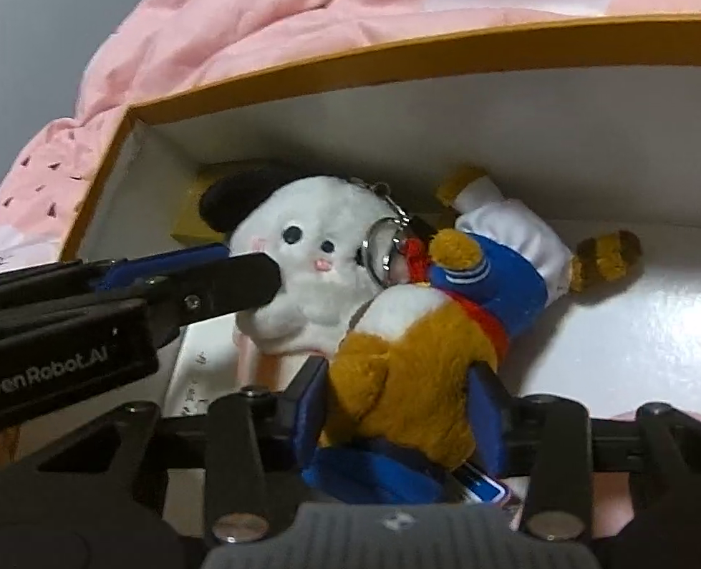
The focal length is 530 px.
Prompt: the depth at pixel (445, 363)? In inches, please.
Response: ~5.2 in

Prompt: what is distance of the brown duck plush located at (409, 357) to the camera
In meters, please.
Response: ~0.132 m

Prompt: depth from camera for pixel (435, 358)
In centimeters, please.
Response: ~13.2 cm

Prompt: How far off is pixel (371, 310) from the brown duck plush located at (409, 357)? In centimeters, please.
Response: ~2.9 cm

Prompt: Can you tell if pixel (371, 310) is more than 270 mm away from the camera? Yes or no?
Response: No

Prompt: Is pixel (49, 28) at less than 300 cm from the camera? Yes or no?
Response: Yes

